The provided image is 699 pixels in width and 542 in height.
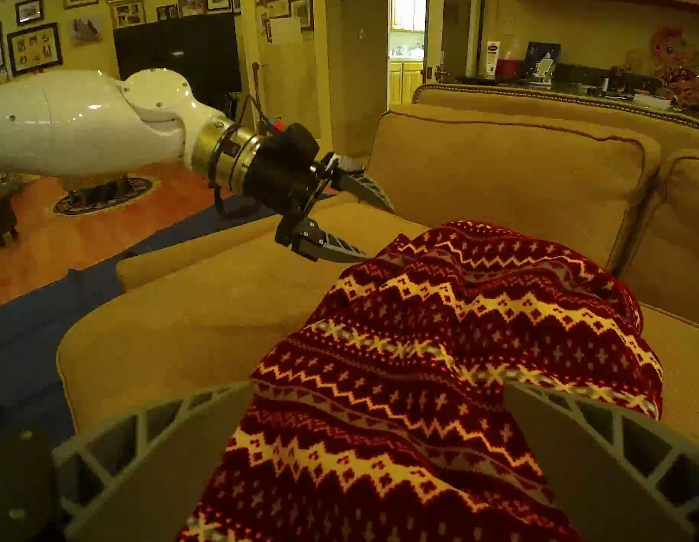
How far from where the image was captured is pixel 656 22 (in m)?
1.431

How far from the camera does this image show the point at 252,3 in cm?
325.9

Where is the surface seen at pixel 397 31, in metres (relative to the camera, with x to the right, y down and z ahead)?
(0.515, -2.720, 4.040)

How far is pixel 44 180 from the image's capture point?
3.977 m

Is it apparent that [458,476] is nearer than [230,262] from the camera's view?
Yes

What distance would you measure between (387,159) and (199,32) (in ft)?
13.274

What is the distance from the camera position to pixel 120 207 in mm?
2955

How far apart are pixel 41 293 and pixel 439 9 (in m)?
2.527

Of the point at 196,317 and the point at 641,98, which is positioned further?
the point at 641,98

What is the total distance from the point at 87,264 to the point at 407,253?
2.398 meters

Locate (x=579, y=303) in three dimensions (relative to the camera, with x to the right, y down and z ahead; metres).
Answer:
(0.196, 0.027, 0.295)

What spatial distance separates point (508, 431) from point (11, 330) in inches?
87.77

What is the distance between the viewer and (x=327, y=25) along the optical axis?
3.099m

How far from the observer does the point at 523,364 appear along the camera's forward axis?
0.265 metres

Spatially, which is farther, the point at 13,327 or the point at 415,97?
the point at 13,327

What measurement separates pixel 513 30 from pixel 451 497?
2.550 metres

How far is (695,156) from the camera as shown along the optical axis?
1.646 feet

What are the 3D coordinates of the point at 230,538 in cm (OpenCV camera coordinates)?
(-8.0, 17.5, 22.3)

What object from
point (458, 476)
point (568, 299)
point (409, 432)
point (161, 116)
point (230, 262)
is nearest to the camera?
point (458, 476)

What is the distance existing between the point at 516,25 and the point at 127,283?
2.378 m

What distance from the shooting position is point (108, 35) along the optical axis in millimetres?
3945

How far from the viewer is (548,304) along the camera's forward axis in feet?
0.953

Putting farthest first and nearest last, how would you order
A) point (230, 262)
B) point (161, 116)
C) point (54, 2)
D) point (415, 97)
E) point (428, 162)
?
point (54, 2) → point (415, 97) → point (428, 162) → point (230, 262) → point (161, 116)
